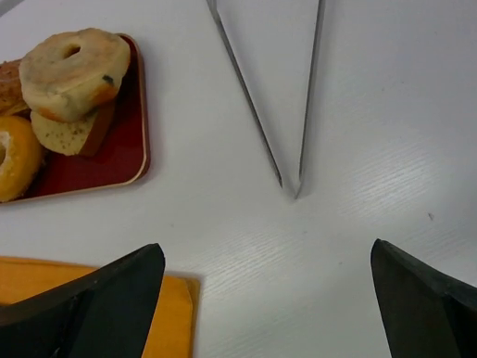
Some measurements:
Which 3D move takes the glossy donut at 11,148 to the red tray at 120,162, stated as camera left/right, up/down and forward/back distances?
A: right: 0.118 meters; down: 0.015 meters; forward: 0.001 meters
B: left: 0.118 meters; down: 0.015 meters; forward: 0.001 meters
A
Which horizontal direction, as seen in the wrist camera image, should the bread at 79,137 be moved so it's aligned with the gripper?
A: left
B: right
B
Does 0.5 meters of forward motion overshoot the bread, in terms of where the gripper's fingertips end up?
A: No
B: Yes
B
